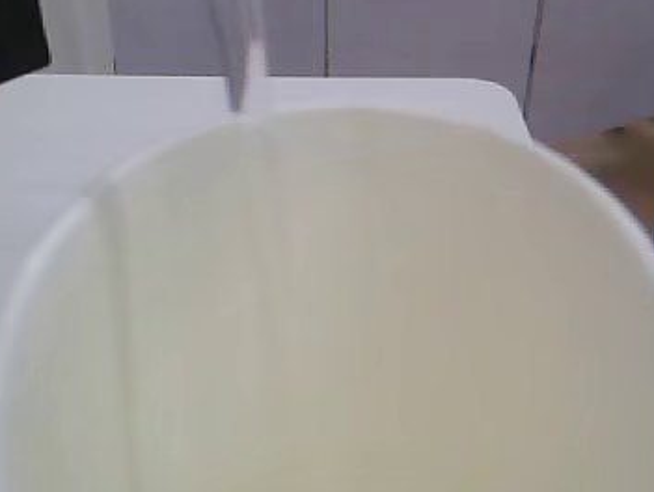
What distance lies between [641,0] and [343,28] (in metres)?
0.68

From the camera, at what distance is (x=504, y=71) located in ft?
6.76

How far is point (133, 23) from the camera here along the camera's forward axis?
1832mm

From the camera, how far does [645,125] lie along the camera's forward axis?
2417mm

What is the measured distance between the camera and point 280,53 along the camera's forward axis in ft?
6.34

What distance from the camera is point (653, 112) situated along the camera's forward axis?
2.22 meters

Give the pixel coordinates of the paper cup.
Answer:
(369, 455)

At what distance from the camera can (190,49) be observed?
188.9cm

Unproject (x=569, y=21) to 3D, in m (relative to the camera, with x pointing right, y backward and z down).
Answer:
(0.533, -2.042, -0.494)

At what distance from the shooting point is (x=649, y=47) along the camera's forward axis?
2.12m

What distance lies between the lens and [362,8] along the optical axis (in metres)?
1.91

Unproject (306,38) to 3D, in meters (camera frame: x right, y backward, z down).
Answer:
(-0.043, -1.927, -0.436)
